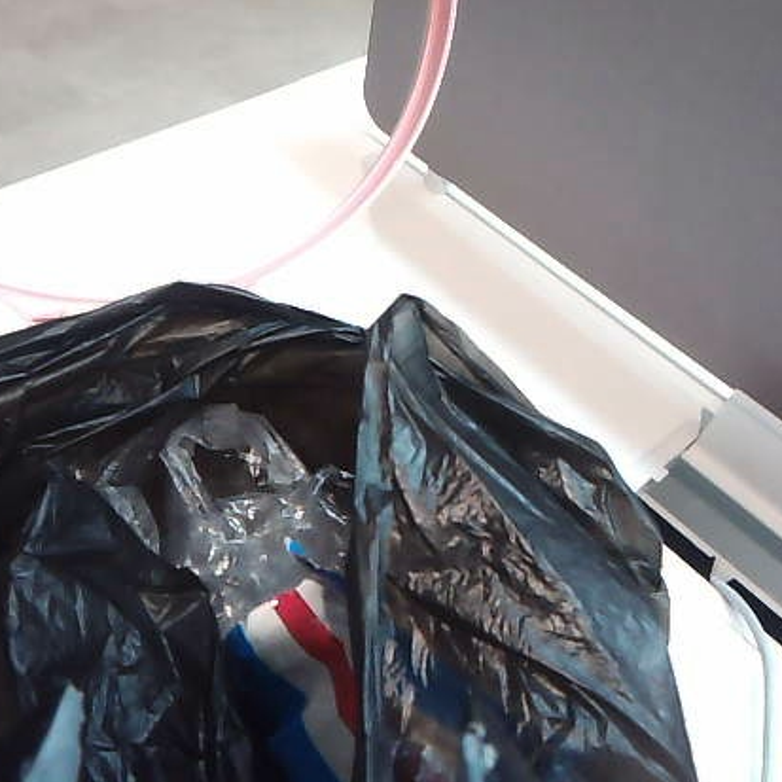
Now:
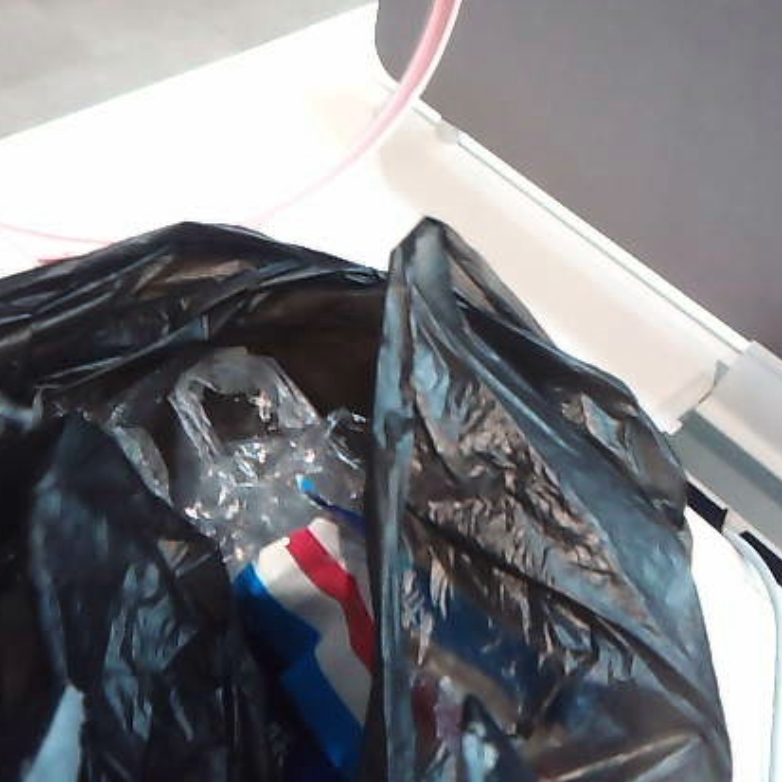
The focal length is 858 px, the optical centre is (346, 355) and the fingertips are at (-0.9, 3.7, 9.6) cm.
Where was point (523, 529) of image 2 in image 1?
[500, 599]
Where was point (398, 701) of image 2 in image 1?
[380, 775]
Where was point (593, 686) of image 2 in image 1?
[570, 753]
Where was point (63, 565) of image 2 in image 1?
[45, 640]
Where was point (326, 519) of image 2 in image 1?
[313, 580]
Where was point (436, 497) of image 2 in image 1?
[416, 567]
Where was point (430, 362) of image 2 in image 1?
[408, 435]
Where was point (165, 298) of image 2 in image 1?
[158, 356]
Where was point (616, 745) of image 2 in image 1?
out of view
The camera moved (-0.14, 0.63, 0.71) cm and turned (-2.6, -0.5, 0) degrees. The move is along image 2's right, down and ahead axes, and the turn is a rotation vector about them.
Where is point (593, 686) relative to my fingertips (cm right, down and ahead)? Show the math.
Same point in image 1: (570, 753)
Lens distortion: small
With the camera's turn undone = (570, 753) rotated by (2.6, 0.5, 0) degrees = (574, 707)
Shift in y = 707 - 686 = 21 px
Pixels from centre = 707 - 355 = 352 px
Depth = (focal length × move down - pixels from centre × move ahead) / shift = (858 × 0.63 - 352 × 0.71) / 21 = (540.54 - 249.92) / 21 = 290.62 / 21 = 13.8 cm
Right of the camera = (x - centre x) × depth / focal length = (593 - 346) × 13.8 / 858 = 4.0 cm
Down from the camera = (y - centre y) × depth / focal length = (686 - 355) × 13.8 / 858 = 5.3 cm
From the fingertips = (right, down, depth) - fingertips = (4.0, 5.3, 13.8) - (-0.9, 3.7, 9.6) = (4.9, 1.6, 4.2) cm
Between the fingers? no
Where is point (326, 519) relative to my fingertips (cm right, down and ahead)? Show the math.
Same point in image 1: (313, 580)
Lens distortion: small
With the camera's turn undone = (313, 580) rotated by (2.6, 0.5, 0) degrees = (321, 539)
Shift in y = 539 - 519 = 20 px
Pixels from centre = 539 - 355 = 184 px
Depth = (focal length × move down - pixels from centre × move ahead) / shift = (858 × 0.63 - 184 × 0.71) / 20 = (540.54 - 130.64) / 20 = 409.9 / 20 = 20.5 cm
Right of the camera = (x - centre x) × depth / focal length = (326 - 346) × 20.5 / 858 = -0.5 cm
Down from the camera = (y - centre y) × depth / focal length = (519 - 355) × 20.5 / 858 = 3.9 cm
From the fingertips = (right, down, depth) - fingertips = (-0.5, 3.9, 20.5) - (-0.9, 3.7, 9.6) = (0.4, 0.2, 10.9) cm
Between the fingers? no
